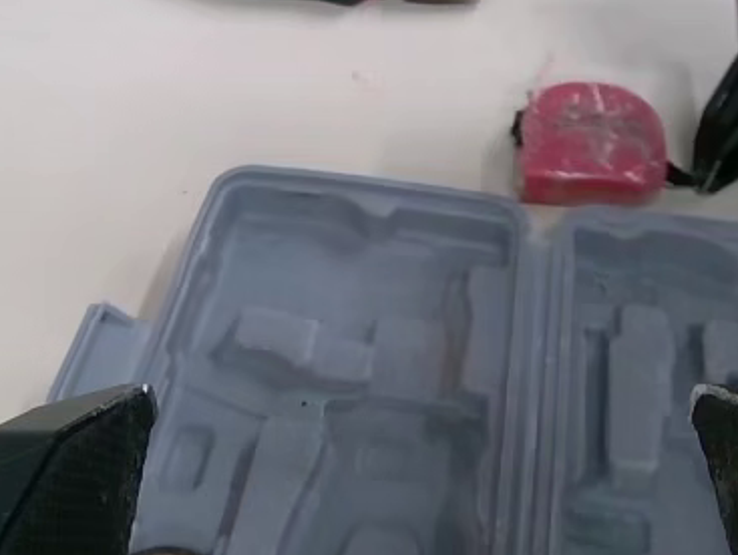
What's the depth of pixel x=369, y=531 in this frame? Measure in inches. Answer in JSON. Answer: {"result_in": 9.0}
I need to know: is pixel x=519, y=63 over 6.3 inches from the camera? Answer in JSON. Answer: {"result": true}
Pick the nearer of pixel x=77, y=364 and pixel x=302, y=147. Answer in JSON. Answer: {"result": "pixel x=77, y=364"}
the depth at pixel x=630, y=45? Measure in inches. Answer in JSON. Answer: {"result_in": 15.2}
